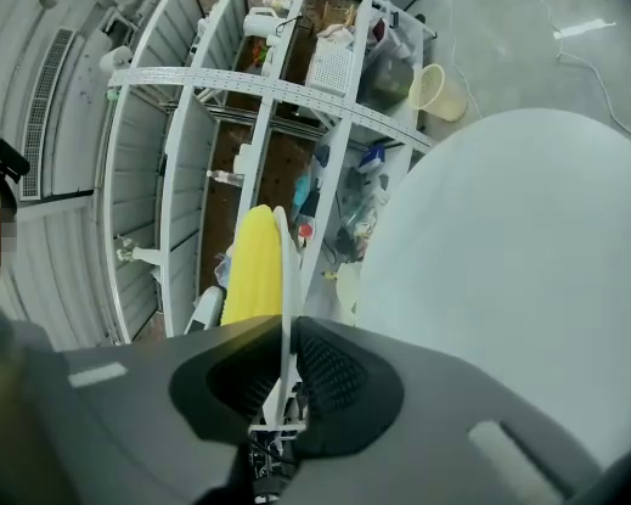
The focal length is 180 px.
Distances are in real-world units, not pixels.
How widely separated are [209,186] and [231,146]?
385 millimetres

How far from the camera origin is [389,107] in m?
1.018

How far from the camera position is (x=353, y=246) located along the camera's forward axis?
53.09 inches

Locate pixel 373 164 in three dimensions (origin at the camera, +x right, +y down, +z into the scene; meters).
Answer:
(0.408, -0.581, 1.144)

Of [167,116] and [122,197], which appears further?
[167,116]

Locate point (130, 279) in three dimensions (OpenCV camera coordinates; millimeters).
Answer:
(-1434, 266, 1040)

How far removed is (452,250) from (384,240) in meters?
0.147

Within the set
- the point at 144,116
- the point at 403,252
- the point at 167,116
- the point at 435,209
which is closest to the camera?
the point at 435,209

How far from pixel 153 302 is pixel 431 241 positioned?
222.9cm

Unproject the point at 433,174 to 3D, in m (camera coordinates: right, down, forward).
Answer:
(0.187, -0.115, 0.249)

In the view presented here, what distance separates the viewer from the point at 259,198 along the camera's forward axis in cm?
144.5

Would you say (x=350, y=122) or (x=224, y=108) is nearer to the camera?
(x=350, y=122)

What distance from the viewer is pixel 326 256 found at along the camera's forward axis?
5.490 feet

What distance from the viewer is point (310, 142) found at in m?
1.376

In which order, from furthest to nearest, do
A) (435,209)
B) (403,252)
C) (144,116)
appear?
(144,116) > (403,252) > (435,209)

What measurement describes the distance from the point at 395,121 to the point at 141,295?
2.330 metres

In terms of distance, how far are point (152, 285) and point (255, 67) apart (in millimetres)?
2098

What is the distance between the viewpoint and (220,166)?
127.2cm

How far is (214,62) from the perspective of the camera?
0.671 m

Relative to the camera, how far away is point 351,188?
4.416ft

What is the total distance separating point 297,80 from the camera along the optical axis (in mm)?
1108

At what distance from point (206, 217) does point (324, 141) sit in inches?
45.16

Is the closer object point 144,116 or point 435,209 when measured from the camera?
point 435,209
